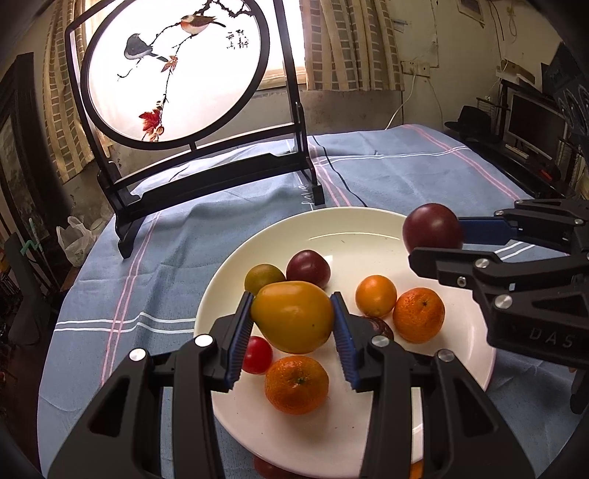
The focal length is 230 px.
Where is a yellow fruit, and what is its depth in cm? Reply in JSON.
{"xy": [293, 313], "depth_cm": 9.6}
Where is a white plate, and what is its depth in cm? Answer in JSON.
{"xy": [360, 243], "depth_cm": 24.0}
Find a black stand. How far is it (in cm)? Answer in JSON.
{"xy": [131, 208], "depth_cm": 33.9}
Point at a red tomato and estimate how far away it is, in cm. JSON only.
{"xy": [258, 353], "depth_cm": 15.1}
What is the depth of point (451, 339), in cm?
14.3
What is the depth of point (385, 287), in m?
0.165
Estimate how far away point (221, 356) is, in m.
0.072
